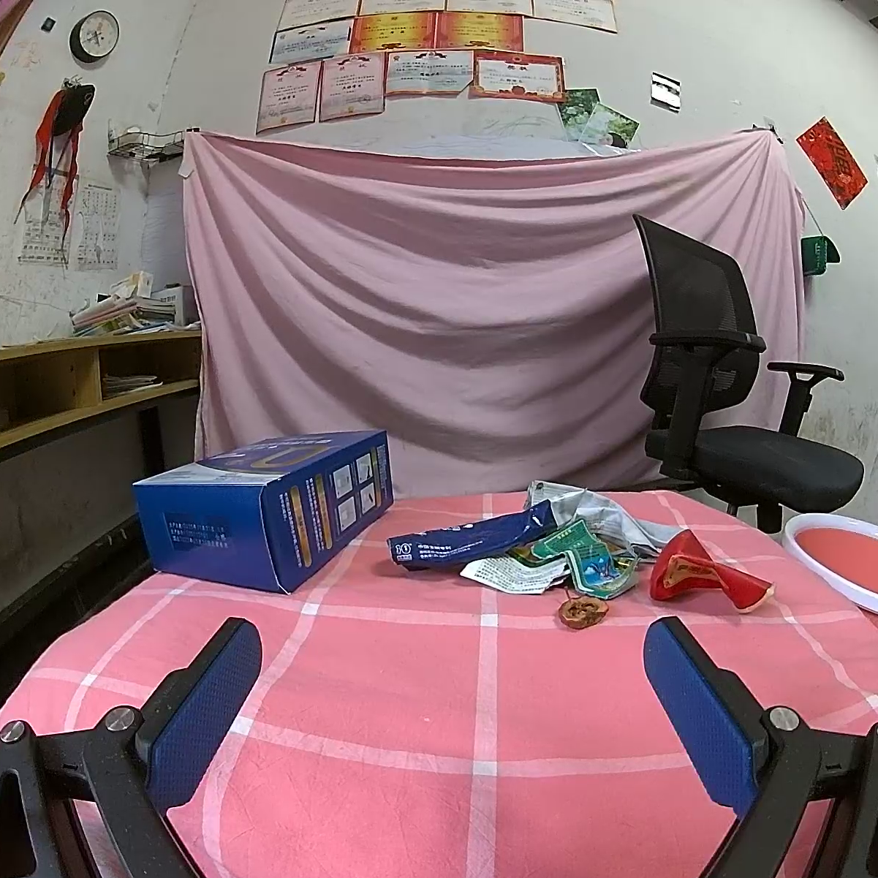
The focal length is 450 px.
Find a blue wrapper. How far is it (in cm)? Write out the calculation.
Pixel: (460, 546)
Endpoints: (392, 559), (554, 520)
Size in pixels = sqrt((554 - 392)^2 + (559 - 520)^2) = 167 px
True size: about 11.7 cm
Distance = focal length * true size / size in pixels = 450 * 11.7 / 167 = 31.5 cm
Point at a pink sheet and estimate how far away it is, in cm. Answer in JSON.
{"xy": [460, 308], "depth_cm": 105.5}
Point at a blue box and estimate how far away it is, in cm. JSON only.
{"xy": [262, 516], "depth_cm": 24.8}
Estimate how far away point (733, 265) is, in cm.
91.5
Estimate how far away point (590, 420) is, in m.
1.141
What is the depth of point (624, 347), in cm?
109.1
